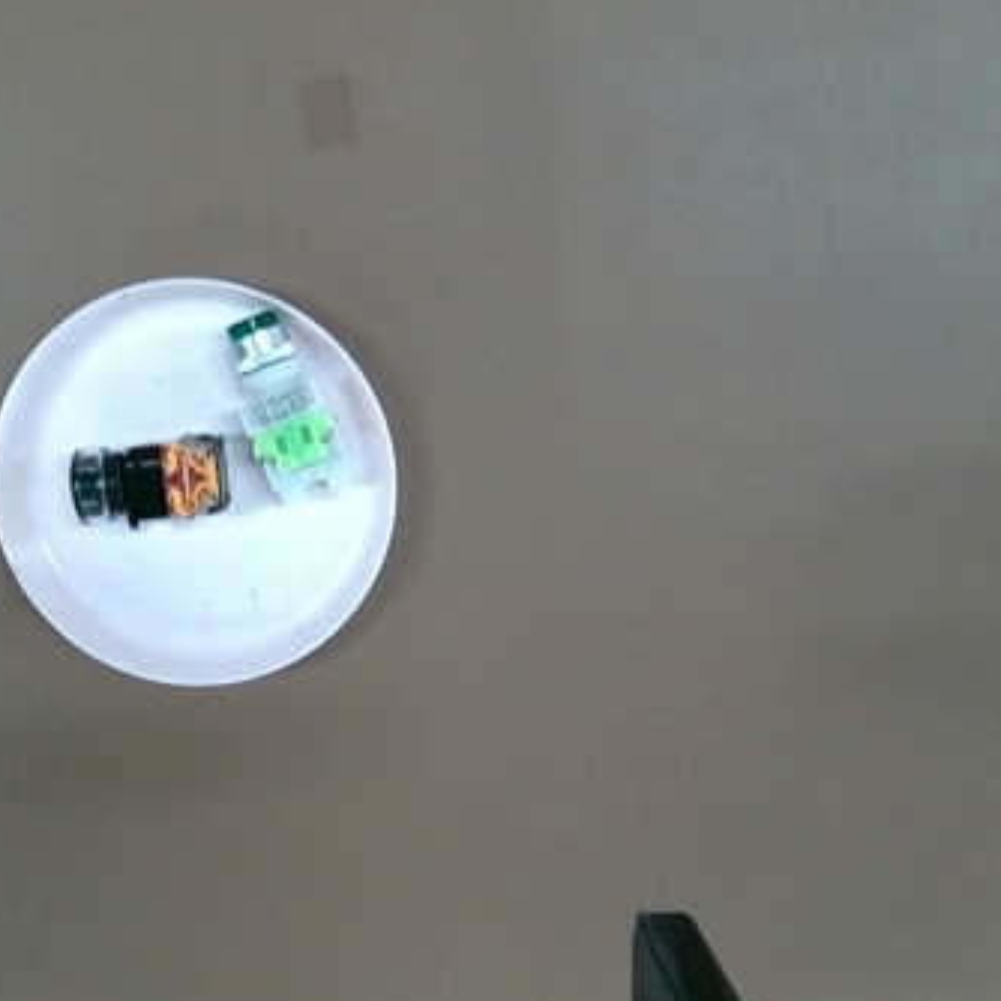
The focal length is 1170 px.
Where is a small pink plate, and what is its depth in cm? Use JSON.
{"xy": [190, 621], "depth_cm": 54.7}
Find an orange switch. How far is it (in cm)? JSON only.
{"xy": [151, 481], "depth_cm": 51.1}
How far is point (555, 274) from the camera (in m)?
0.52
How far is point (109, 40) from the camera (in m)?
0.51
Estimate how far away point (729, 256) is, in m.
0.52
